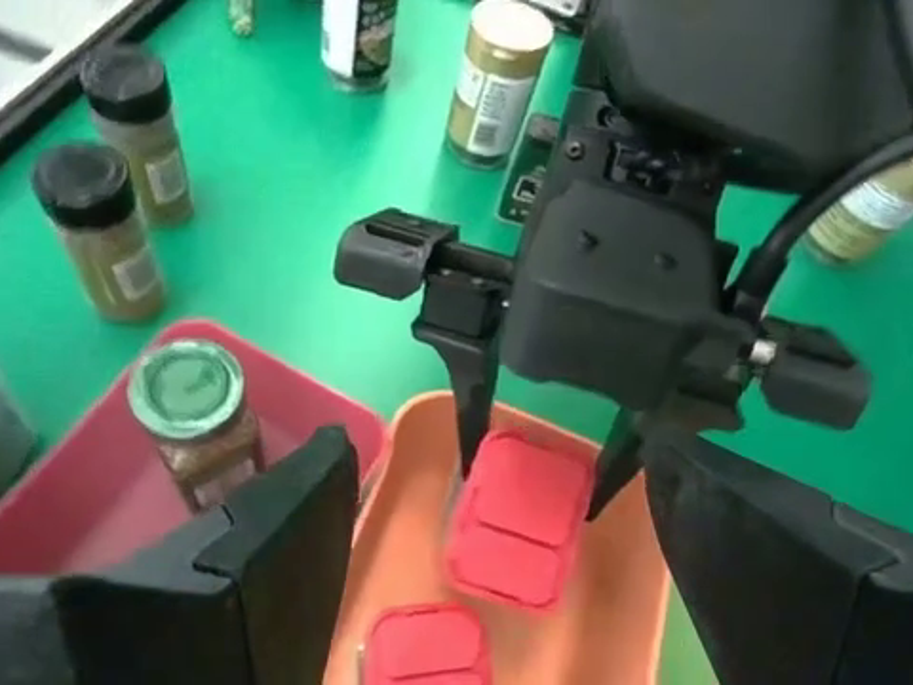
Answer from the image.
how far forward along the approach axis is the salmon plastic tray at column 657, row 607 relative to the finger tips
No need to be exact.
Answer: about 12 centimetres
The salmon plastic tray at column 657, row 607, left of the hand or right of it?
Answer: right
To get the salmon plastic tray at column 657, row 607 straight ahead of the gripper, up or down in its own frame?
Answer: down
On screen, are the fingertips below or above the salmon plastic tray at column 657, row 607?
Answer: above
